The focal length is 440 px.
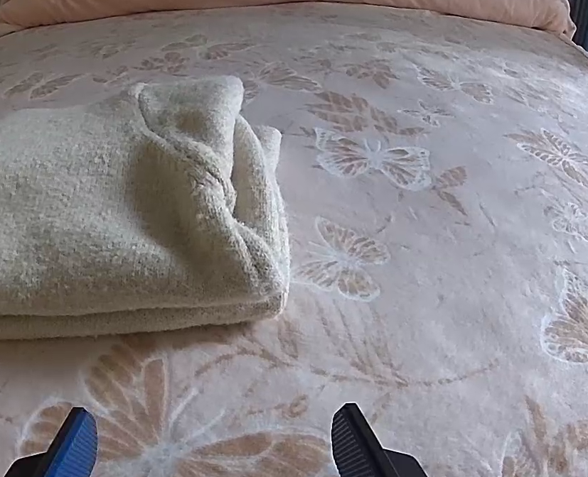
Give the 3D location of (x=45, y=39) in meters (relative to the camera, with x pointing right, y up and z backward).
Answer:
(-0.536, 0.484, -0.824)

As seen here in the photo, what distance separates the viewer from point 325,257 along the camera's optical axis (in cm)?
31.9

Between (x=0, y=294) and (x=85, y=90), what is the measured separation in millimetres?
472

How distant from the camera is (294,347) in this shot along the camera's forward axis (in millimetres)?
261

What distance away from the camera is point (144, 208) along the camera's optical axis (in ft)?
0.851

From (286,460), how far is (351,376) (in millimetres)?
63

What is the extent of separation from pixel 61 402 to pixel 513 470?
0.269 m

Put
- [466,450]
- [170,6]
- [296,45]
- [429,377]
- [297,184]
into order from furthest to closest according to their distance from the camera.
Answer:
[170,6]
[296,45]
[297,184]
[429,377]
[466,450]

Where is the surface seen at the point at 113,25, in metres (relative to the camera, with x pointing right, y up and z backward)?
(-0.377, 0.497, -0.856)

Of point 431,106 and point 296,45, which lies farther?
point 296,45

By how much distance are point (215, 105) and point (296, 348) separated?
0.615 ft

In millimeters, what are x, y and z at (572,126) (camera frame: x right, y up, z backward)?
(464, 198, -607)

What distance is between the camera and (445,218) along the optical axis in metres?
0.365

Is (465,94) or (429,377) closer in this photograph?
(429,377)

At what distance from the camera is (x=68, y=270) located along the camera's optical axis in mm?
217

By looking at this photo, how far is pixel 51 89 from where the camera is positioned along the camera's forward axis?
0.594 metres

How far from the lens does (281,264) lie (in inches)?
10.00

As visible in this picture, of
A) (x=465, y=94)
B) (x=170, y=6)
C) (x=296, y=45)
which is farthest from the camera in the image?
(x=170, y=6)

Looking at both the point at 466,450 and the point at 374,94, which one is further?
the point at 374,94

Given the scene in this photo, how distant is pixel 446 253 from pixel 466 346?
0.280 feet

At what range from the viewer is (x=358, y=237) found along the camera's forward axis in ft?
1.105

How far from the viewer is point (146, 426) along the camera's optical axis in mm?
216

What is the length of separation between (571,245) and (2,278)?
45.4 cm
